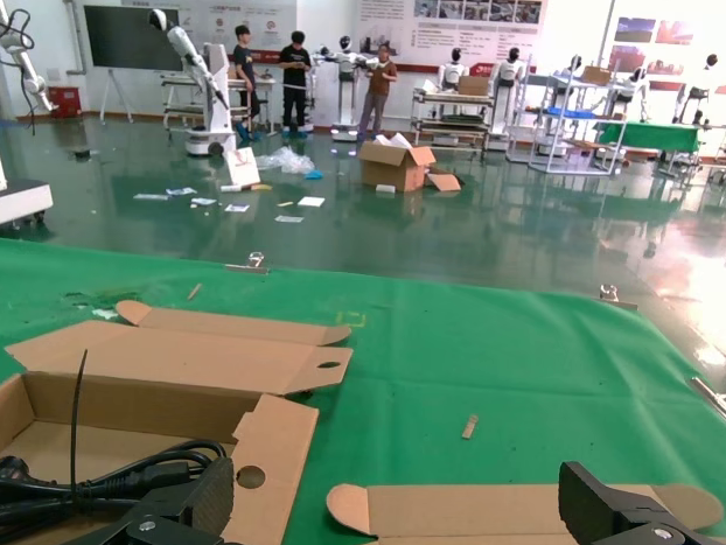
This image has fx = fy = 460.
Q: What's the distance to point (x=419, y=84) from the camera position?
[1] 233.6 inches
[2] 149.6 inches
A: 1
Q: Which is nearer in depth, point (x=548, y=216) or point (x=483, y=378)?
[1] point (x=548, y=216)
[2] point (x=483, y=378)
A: 2
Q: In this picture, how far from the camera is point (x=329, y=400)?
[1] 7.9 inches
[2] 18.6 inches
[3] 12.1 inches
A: 2
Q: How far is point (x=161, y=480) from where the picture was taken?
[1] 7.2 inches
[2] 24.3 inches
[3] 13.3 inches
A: 3
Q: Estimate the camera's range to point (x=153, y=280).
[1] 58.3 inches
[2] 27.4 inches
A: 2
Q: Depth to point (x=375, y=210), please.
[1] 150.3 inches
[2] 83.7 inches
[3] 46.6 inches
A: 1
